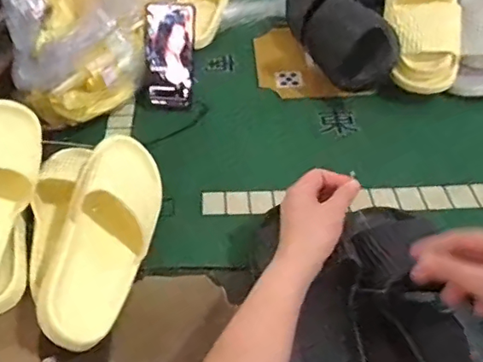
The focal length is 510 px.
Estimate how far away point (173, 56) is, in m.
0.777
